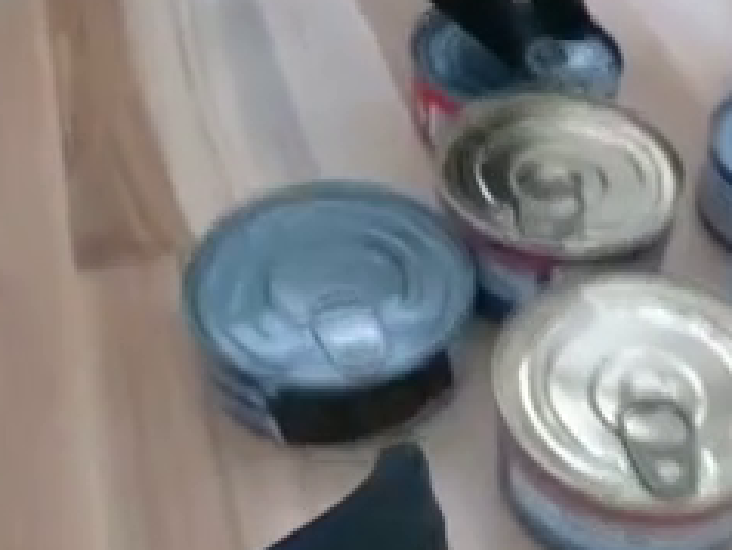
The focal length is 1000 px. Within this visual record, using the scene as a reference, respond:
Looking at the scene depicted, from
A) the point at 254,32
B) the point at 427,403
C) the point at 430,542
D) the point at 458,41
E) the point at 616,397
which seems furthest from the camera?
the point at 254,32

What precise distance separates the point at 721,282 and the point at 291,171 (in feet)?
0.56

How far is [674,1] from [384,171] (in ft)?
0.67

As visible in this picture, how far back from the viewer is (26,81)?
45.0 centimetres

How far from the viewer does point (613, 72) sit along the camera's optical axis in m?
0.40

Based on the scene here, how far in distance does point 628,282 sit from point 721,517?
3.03 inches

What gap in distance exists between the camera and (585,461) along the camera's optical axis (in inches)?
9.99

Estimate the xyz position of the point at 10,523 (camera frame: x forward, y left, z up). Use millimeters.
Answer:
(299, 93, -68)

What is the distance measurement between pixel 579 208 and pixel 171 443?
0.14m

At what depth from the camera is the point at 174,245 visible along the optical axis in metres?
0.38

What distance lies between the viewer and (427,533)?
9.2 centimetres

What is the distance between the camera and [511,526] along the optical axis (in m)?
0.29

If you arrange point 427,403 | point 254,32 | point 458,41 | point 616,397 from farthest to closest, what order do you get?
point 254,32 > point 458,41 > point 427,403 > point 616,397

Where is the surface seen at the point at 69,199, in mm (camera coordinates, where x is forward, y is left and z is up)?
(397, 102, 26)

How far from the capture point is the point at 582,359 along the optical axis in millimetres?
276

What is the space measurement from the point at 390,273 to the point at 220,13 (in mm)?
216

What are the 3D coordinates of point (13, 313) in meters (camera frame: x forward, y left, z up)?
(0.357, 0.109, -0.013)

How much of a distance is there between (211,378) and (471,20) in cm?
16.6

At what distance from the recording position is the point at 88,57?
462 millimetres

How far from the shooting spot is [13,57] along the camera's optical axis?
462 mm

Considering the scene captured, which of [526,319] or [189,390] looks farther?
[189,390]

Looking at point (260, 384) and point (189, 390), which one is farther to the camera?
point (189, 390)

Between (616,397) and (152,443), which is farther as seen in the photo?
(152,443)
